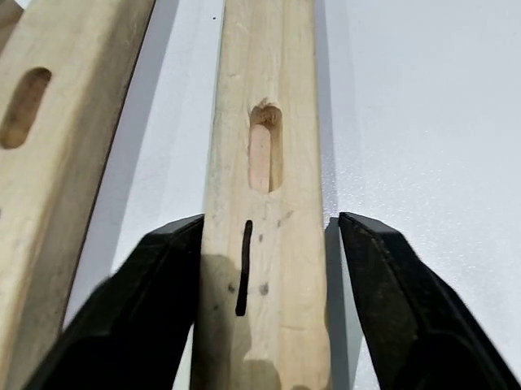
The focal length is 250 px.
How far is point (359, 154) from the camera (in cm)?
11.8
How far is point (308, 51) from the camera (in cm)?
10.5
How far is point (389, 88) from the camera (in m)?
0.13
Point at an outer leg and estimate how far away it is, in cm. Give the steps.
Position in the image: (260, 97)
Edges: (205, 195), (321, 195)
Apparent size = 321 - 205 = 116 px
Physical size: about 4.1 cm
Depth = focal length * physical size / apparent size = 250 * 4.1 / 116 = 8.8 cm
